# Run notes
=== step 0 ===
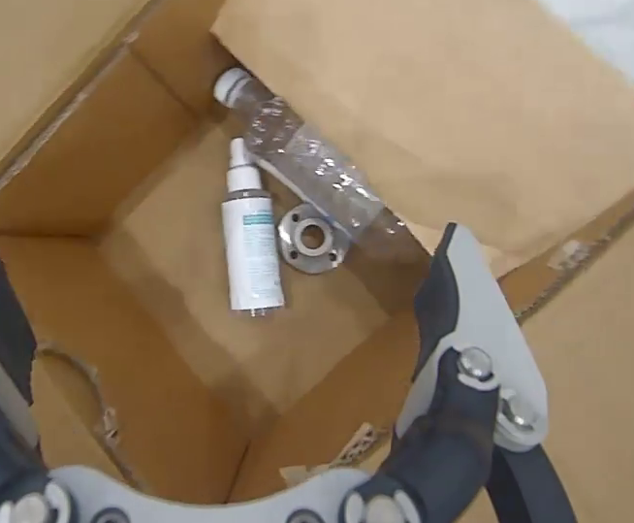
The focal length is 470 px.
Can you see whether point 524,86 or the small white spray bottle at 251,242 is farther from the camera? The small white spray bottle at 251,242.
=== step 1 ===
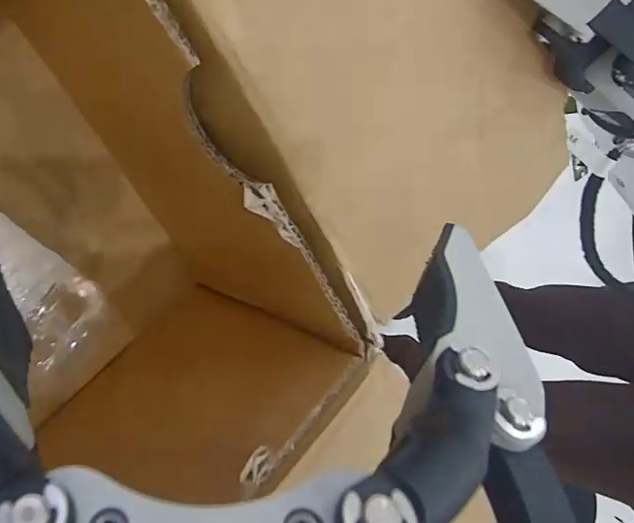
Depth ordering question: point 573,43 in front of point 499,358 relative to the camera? Nope.
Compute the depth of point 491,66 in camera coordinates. 19cm.
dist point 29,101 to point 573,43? 25cm.
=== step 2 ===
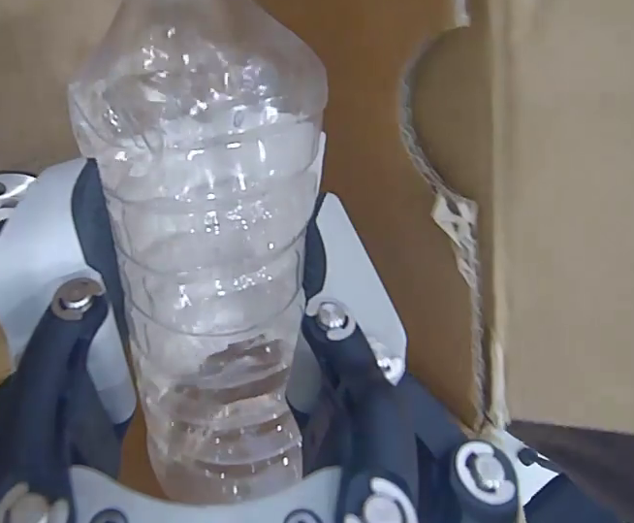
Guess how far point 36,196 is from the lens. 10cm.
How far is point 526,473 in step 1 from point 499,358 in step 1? 2cm.
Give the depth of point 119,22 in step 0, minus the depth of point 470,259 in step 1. 11cm.
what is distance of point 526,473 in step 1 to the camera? 9cm.
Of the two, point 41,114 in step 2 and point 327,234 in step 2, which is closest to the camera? Point 327,234 in step 2.
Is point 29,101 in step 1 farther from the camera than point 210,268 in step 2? Yep.
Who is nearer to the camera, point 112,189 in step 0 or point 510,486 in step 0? Point 510,486 in step 0.
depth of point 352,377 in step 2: 9cm.
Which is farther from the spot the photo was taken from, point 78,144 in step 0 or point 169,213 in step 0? Point 169,213 in step 0.
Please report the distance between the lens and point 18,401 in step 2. 7cm.
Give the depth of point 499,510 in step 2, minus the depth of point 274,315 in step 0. -31cm.
